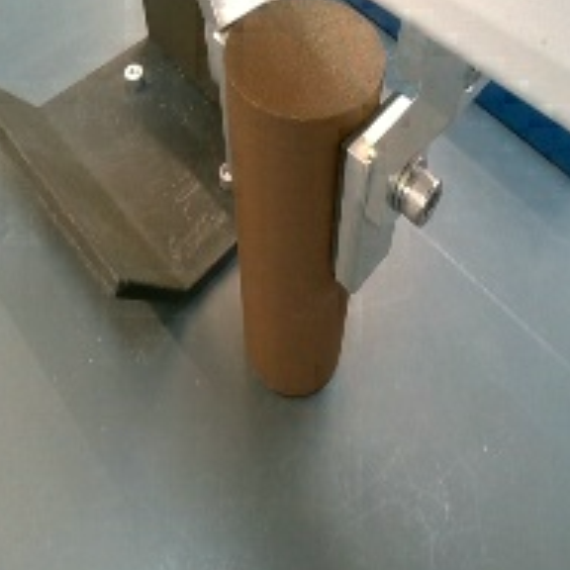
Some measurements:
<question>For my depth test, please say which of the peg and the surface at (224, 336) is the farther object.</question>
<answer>surface at (224, 336)</answer>
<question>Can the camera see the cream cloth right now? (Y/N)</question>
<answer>N.</answer>
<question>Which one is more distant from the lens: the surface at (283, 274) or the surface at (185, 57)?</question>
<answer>surface at (185, 57)</answer>
